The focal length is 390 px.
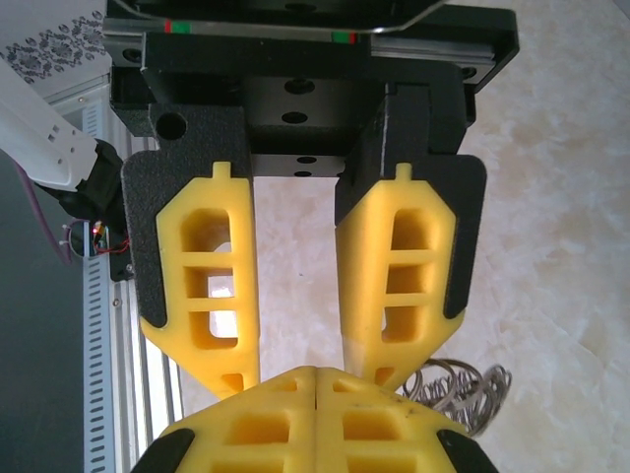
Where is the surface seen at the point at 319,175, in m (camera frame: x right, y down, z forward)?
(0.002, -0.024, 0.144)

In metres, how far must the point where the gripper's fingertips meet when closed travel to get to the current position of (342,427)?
0.028

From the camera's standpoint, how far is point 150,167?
81mm

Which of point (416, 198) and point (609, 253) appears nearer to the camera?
point (416, 198)

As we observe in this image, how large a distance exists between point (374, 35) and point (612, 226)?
47.0 centimetres

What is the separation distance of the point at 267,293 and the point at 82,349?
0.262 metres

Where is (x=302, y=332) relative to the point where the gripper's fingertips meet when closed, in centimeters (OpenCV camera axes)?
(-1.5, 7.3, 36.4)

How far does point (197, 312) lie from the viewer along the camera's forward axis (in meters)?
0.090

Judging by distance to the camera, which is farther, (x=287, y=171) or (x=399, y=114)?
(x=287, y=171)

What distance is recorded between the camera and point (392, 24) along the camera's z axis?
87 mm

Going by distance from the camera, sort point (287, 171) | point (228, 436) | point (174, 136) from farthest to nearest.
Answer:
1. point (287, 171)
2. point (174, 136)
3. point (228, 436)

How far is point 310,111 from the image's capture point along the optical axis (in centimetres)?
9.7

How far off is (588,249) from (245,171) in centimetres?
47.0

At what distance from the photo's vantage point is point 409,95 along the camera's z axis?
3.36 inches

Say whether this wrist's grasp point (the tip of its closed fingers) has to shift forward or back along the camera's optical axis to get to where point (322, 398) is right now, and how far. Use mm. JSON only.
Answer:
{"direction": "back", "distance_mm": 19}

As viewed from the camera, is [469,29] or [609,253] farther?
[609,253]

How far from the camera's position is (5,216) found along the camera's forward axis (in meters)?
0.624

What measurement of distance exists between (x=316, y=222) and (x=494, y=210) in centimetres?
21.9

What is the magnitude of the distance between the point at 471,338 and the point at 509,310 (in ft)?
0.172

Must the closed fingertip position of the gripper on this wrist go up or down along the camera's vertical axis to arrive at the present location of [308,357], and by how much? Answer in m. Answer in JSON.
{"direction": "down", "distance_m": 0.099}

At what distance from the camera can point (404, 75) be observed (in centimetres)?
8.6

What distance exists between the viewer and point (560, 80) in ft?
1.683

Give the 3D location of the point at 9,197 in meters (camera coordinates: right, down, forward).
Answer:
(-0.510, -0.072, 0.638)

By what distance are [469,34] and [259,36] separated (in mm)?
51

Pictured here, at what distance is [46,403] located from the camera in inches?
19.26

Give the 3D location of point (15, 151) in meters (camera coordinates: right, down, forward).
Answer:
(-0.289, -0.086, 0.369)

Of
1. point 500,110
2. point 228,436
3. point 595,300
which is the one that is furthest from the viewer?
point 500,110
